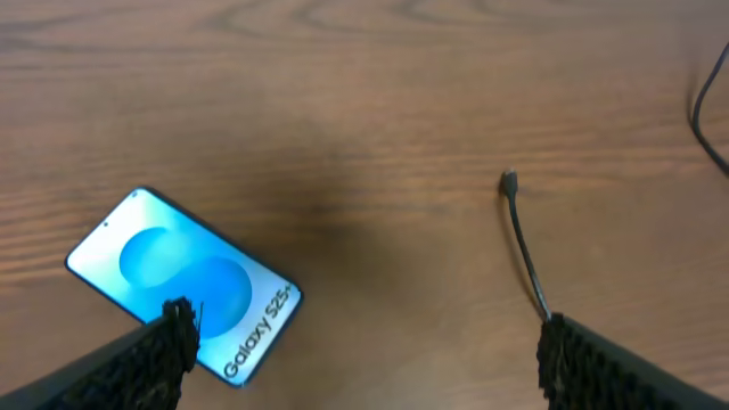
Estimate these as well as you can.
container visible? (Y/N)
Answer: N
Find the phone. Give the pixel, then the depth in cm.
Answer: [182, 285], 25.6 centimeters
